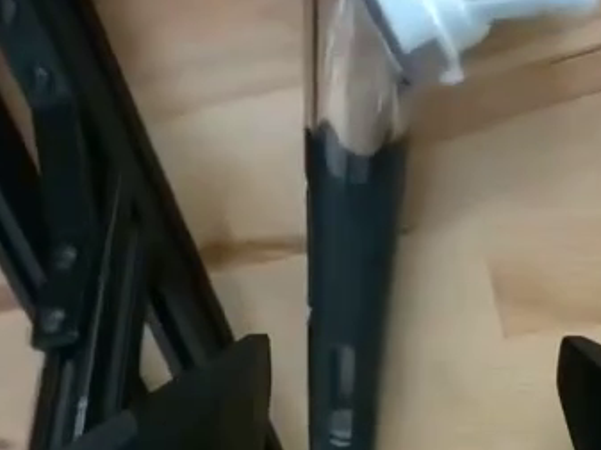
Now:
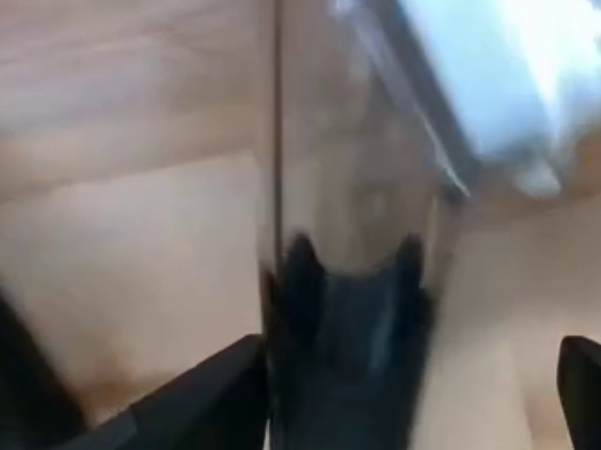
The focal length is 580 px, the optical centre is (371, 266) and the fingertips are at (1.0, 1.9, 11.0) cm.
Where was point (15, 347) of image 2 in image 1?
[169, 212]
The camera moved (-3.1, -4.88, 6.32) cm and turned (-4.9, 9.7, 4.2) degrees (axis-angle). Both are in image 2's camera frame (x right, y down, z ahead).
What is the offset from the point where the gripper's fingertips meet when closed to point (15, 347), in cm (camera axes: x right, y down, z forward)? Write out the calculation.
In image 1: (169, 212)
Lens distortion: small
Without the rotation = (169, 212) rotated by (4.9, -9.7, -4.2) degrees = (42, 175)
Shift in y = 175 - 347 = -172 px
Pixels from centre = 175 - 266 = -91 px
Depth = (focal length * move down - pixels from centre * move ahead) / shift = (580 * (-4.88) - (-91) * 6.32) / (-172) = (-2830.4 - (-575.12)) / (-172) = -2255.28 / (-172) = 13.1 cm
Right of the camera = (x - centre x) * depth / focal length = (15 - 371) * 13.1 / 580 = -8.0 cm
Down from the camera = (y - centre y) * depth / focal length = (347 - 266) * 13.1 / 580 = 1.8 cm
Offset = (right, down, depth) - fingertips = (-8.0, 1.8, 13.1) - (1.0, 1.9, 11.0) = (-9.0, -0.1, 2.1) cm
Between the fingers? no
